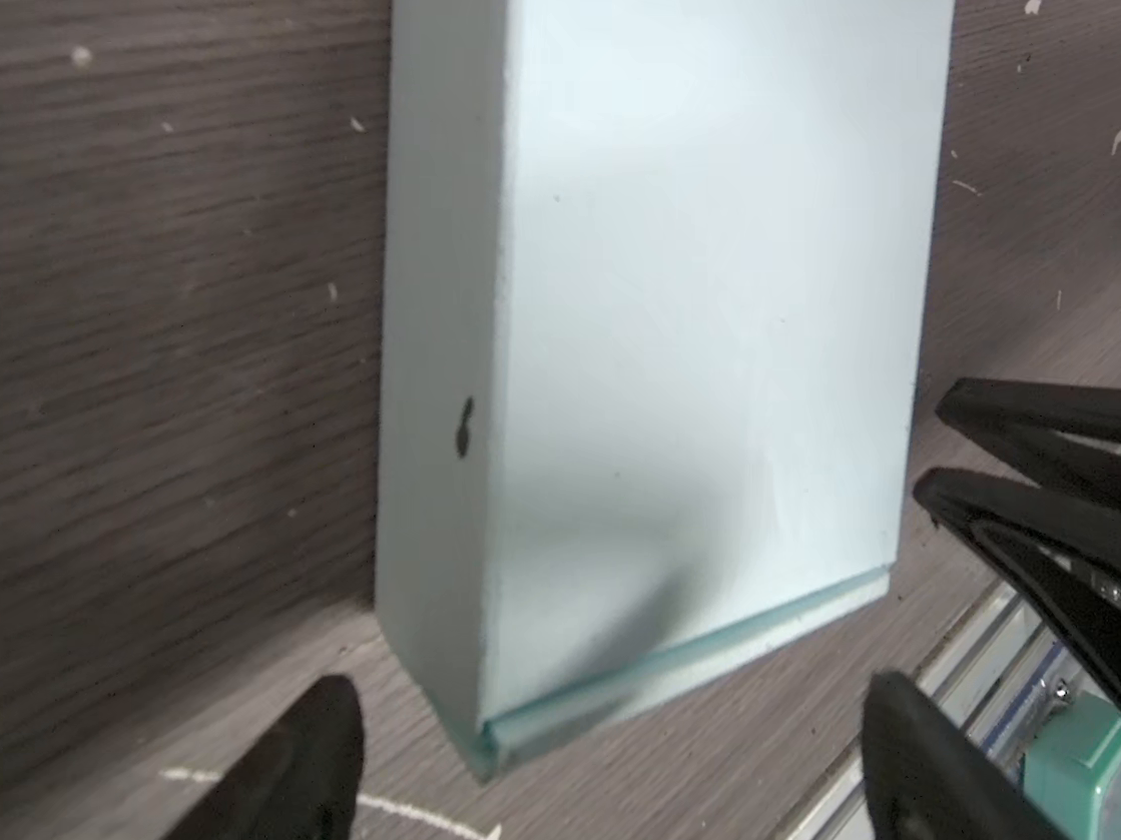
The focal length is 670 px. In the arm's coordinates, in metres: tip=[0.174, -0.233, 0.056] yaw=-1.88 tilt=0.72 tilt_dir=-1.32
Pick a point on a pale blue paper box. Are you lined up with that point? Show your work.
Pale blue paper box: pixel (711, 176)
Going straight down, the gripper lands at: (581, 705)
Offset right in the picture ~ 0.023 m
Offset up in the picture ~ 0.072 m
Picture right, in the arm's axes = (cos(yaw), sin(yaw)) = (cos(-1.88), sin(-1.88)) = (-0.304, -0.953)
Picture up, in the arm's axes = (-sin(yaw), cos(yaw)) = (0.953, -0.304)
Move = offset right * picture right + offset up * picture up = 0.023 * (-0.304, -0.953) + 0.072 * (0.953, -0.304) = (0.062, -0.044) m
Target = tip + move = (0.174, -0.233) + (0.062, -0.044) = (0.236, -0.277) m
Length of the move = sqrt(0.062**2 + (-0.044)**2) = 0.076 m
Lined up (within 0.02 m)? 0.076 >= 0.02, so no
